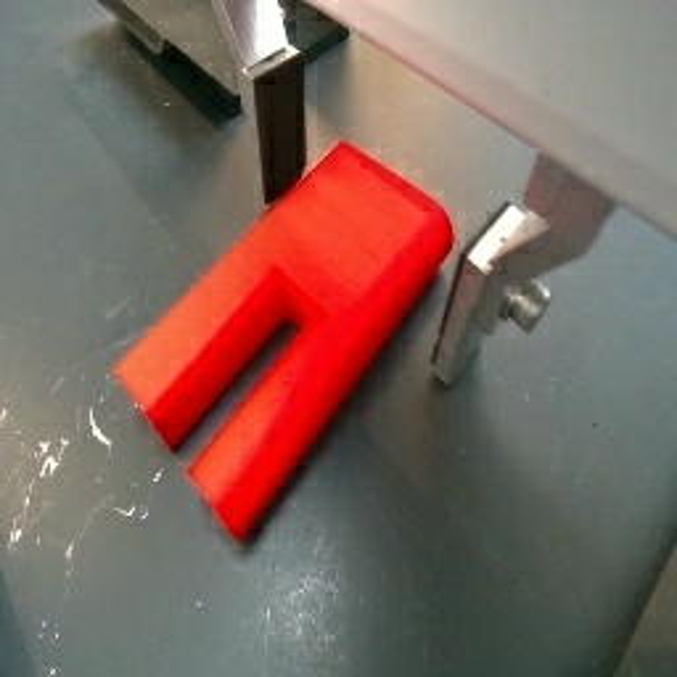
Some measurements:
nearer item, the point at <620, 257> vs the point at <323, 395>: point at <323, 395>
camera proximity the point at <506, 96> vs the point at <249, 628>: point at <506, 96>
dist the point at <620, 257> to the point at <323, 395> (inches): 4.7
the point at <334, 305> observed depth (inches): 4.8
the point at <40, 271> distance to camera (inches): 6.4
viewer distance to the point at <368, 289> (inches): 4.9
